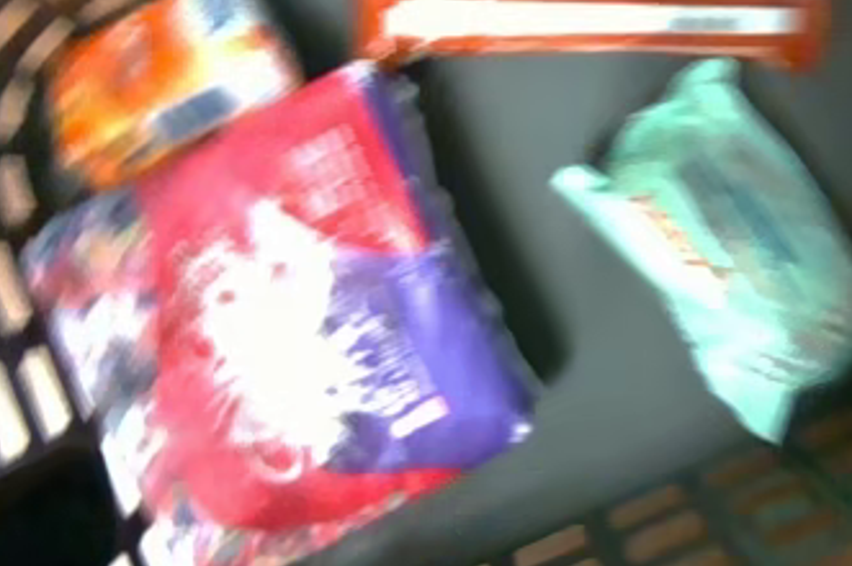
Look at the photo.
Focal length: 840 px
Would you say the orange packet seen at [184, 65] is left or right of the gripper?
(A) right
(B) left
B
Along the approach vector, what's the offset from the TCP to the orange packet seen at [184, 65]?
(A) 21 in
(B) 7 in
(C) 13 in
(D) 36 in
B
